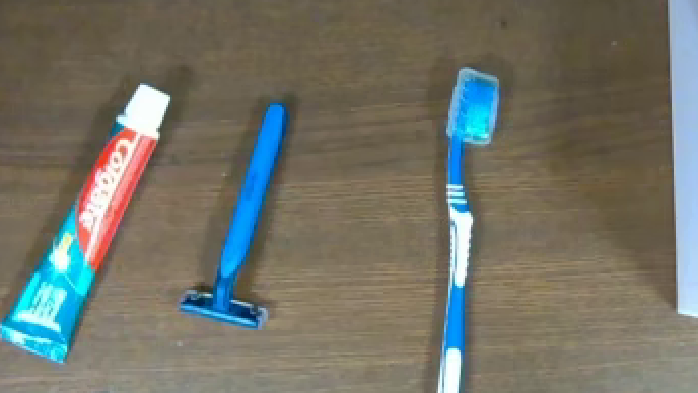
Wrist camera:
The camera's distance to the point at (500, 140) comes out to 0.34 meters.
The distance from the point at (583, 191) to the point at (327, 122) is 0.14 meters.
The camera sees the point at (696, 195) at a depth of 0.29 meters.
In this image, the depth of the point at (402, 31) is roughly 0.35 meters.
